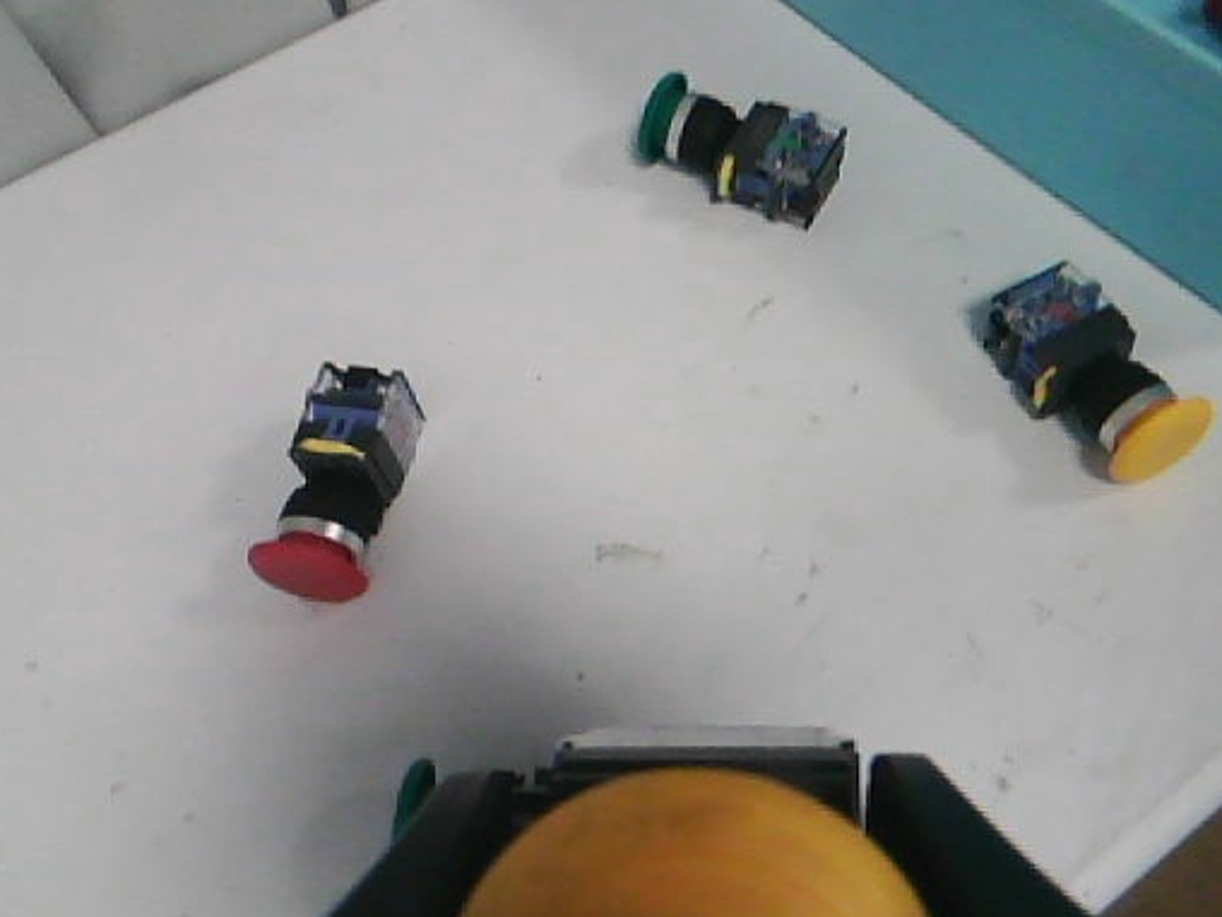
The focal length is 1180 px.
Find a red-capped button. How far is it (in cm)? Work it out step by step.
Position in the image: (301, 564)
Edges: (250, 546), (367, 585)
Size in pixels = √((367 − 250)² + (585 − 546)²) = 123 px
Real size ≈ 3.8 cm
Distance = focal length × real size / size in pixels = 1180 × 3.8 / 123 = 36.5 cm
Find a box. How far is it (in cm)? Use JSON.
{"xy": [1071, 51], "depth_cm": 41.0}
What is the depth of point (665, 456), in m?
0.42
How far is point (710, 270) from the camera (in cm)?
46.2
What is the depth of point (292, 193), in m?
0.49
